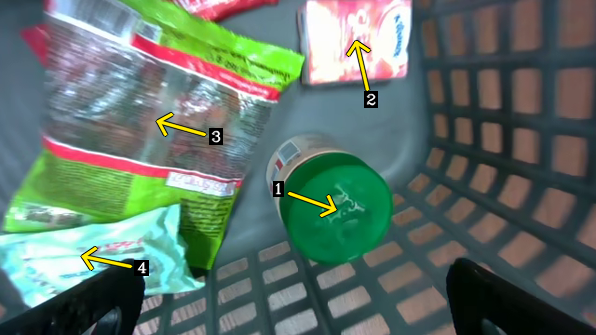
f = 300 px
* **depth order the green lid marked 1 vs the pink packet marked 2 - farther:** pink packet
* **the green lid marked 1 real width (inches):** 2.5
